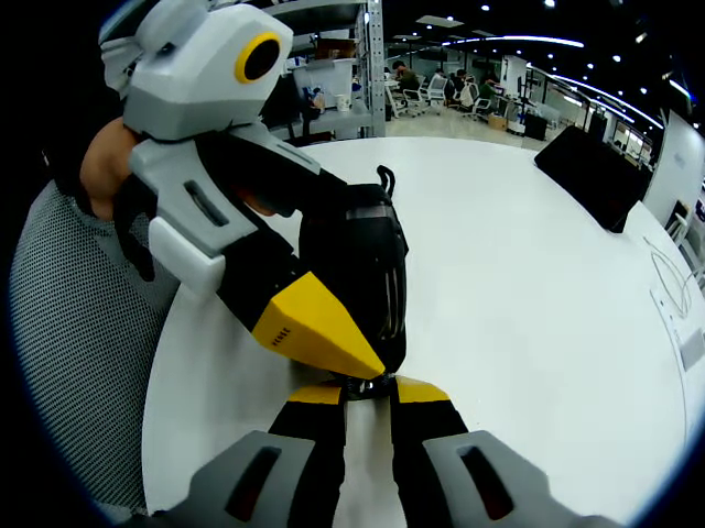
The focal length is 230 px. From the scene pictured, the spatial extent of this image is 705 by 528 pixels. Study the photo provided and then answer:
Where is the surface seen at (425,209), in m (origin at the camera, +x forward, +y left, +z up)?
(0.234, -0.067, 0.064)

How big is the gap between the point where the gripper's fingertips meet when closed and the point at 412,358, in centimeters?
2.9

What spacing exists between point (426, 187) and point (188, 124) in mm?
259

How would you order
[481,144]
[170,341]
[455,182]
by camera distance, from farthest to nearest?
[481,144]
[455,182]
[170,341]

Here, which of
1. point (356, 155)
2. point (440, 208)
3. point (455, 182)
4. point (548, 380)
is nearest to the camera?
point (548, 380)

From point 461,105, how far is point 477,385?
208.38 inches

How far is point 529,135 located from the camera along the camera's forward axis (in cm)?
314.1

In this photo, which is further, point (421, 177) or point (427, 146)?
point (427, 146)

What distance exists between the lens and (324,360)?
7.8 cm

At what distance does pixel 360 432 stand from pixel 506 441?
0.281 feet

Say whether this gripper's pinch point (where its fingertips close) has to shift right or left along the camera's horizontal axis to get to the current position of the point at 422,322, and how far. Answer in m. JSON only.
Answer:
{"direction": "right", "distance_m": 0.036}

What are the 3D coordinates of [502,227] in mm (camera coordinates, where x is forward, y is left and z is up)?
(212, -148, 45)

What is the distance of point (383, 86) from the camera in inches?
26.62

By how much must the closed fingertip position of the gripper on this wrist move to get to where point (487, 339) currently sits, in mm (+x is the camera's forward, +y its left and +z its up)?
(9, -79, 16)

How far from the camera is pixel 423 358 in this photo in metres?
0.131

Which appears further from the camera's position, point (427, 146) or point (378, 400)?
point (427, 146)

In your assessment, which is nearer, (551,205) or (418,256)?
(418,256)

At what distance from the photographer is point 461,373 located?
122 mm

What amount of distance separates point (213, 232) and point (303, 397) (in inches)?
2.75

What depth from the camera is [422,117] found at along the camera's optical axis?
11.527ft

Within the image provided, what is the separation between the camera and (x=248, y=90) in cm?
7.8

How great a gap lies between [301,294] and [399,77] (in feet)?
16.141

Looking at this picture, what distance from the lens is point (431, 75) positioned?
3.328 meters

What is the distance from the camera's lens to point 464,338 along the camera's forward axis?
13.8 centimetres

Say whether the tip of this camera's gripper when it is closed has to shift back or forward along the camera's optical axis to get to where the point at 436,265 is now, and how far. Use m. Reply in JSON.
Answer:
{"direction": "forward", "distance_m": 0.055}

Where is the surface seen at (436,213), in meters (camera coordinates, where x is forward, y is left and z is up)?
(0.228, -0.077, 0.058)

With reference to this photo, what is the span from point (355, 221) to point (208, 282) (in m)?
0.056
